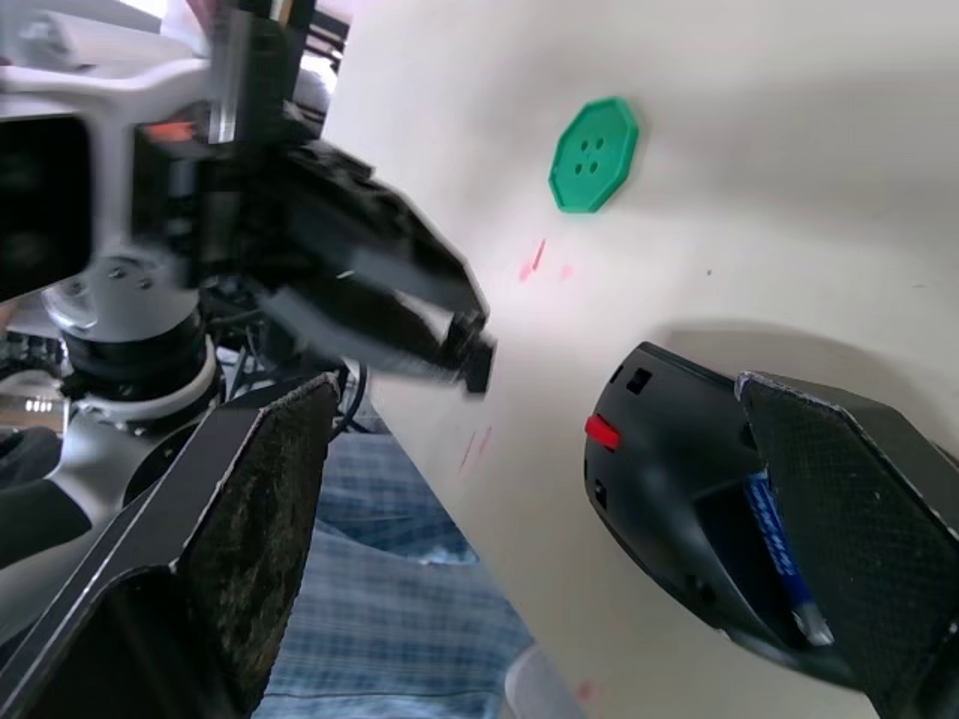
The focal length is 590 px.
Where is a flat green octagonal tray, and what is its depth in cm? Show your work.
Position in the image: (595, 156)
Edges: (577, 213), (613, 95)
Span in the image = sqrt((613 - 577)^2 + (213 - 95)^2) = 123 px
Actual span: about 4.6 cm
Distance from the camera = focal length * actual span / span in the image = 590 * 4.6 / 123 = 22.1 cm
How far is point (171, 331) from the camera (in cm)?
28.4
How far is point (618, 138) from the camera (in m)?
0.220
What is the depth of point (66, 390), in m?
0.294
